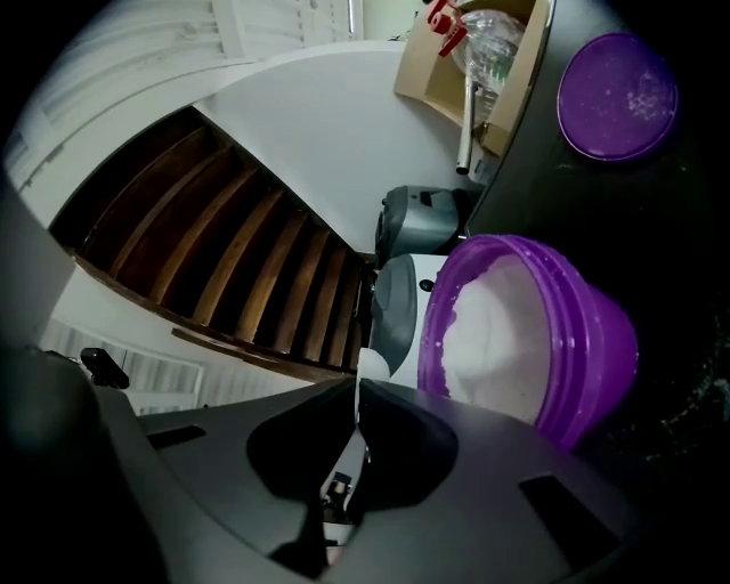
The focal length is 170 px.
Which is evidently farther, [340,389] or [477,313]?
[477,313]

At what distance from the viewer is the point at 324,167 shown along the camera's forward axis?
107.4 centimetres

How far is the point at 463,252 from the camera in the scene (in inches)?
4.93

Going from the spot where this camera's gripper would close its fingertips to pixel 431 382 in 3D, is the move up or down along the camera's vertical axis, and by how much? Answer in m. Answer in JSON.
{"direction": "down", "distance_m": 0.043}

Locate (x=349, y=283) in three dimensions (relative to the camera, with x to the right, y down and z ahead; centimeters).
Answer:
(-11.7, -12.4, 182.1)

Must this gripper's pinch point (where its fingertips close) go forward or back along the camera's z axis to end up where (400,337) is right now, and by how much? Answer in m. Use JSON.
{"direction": "forward", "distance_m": 0.343}

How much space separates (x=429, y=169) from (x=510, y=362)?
1.323 metres

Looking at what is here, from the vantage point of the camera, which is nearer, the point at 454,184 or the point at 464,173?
the point at 464,173

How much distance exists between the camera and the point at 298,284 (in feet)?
4.307

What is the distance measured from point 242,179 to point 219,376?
1839mm

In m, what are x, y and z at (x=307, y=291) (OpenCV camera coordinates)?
(-0.410, -0.028, 1.294)

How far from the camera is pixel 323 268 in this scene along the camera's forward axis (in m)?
1.588

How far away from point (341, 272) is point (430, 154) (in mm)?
1218

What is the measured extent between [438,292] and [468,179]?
4.262ft

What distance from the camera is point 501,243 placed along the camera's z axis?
9.1 centimetres

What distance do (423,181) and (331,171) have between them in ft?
2.230

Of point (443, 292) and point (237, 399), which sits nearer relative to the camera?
point (443, 292)

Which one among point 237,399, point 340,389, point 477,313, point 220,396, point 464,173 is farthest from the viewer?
point 237,399

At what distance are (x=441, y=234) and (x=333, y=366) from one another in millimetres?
1281

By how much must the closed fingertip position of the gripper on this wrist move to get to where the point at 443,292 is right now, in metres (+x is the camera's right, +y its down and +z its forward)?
(0.095, -0.056, 0.066)

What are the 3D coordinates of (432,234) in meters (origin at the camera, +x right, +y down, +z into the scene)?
(0.388, -0.326, 0.855)

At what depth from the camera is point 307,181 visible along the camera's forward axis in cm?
118.1

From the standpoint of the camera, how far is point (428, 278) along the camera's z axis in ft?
1.753

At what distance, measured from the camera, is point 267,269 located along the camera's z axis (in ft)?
3.657

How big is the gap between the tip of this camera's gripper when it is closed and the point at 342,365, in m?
1.495

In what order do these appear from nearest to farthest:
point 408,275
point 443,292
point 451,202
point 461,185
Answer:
point 443,292
point 408,275
point 451,202
point 461,185

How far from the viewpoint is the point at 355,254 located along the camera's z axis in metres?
1.891
